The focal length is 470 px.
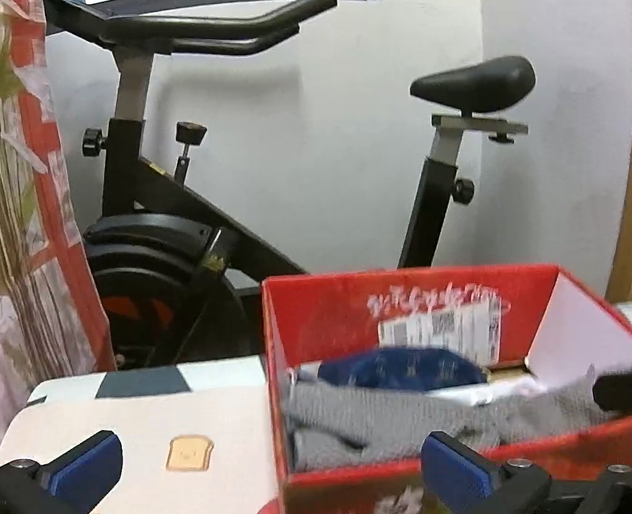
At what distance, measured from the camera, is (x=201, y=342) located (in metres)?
0.871

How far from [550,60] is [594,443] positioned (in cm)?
83.4

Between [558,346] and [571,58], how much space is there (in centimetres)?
62.1

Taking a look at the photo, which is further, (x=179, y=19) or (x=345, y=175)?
(x=345, y=175)

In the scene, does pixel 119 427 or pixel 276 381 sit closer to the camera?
pixel 276 381

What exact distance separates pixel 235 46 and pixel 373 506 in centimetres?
92.8

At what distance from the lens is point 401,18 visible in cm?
100.4

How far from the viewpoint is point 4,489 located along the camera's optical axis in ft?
0.223

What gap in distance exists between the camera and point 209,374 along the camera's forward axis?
19.12 inches

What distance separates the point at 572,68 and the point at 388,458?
32.71 inches

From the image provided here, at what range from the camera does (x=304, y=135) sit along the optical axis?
1.069 meters

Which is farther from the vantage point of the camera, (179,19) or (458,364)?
(179,19)

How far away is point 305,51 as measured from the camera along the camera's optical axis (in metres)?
1.003

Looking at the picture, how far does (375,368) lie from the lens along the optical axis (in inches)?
12.78

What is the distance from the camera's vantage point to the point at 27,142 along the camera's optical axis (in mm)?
501

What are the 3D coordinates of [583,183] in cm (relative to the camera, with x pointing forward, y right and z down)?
(76.4, 50.2, -15.3)

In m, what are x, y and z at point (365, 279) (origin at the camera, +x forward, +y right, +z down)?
(0.409, 0.043, 0.019)

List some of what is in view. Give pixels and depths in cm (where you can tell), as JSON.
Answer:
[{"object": "grey knitted cloth", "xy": [403, 417], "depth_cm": 26.8}, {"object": "dark blue patterned pouch", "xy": [397, 366], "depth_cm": 33.5}, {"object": "black exercise bike", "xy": [217, 206]}, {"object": "table", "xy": [155, 417], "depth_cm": 41.3}, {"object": "open red box", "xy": [403, 293], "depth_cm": 41.8}]
